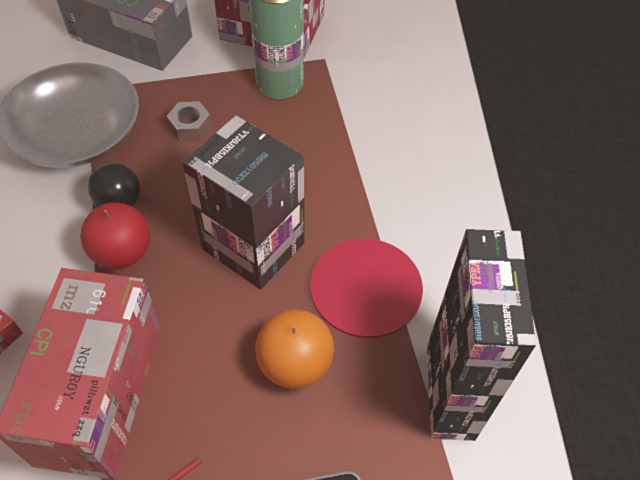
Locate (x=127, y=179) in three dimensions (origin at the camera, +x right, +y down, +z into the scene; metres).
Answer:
(-0.179, -0.056, 0.650)

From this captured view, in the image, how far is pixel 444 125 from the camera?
0.754 m

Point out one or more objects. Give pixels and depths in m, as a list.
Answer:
- nut [188,114]: 0.741 m
- box [82,375]: 0.497 m

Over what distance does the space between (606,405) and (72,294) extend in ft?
4.061

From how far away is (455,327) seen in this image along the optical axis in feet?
1.565

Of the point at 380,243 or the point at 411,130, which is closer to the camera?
the point at 380,243

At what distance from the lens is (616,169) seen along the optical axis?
1.798 m

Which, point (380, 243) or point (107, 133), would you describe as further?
point (107, 133)

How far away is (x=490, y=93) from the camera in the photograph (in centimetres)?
194.4

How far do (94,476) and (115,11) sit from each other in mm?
479

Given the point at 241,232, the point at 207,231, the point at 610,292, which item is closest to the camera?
the point at 241,232

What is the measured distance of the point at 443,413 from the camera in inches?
20.12

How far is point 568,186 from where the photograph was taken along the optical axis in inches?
69.45

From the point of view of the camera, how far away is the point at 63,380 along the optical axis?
49.5 centimetres

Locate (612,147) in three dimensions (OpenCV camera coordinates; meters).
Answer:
(0.772, -0.244, 1.839)

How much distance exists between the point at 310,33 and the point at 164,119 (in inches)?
7.85

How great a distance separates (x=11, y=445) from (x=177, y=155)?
333 mm

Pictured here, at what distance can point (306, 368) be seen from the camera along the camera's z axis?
1.778ft
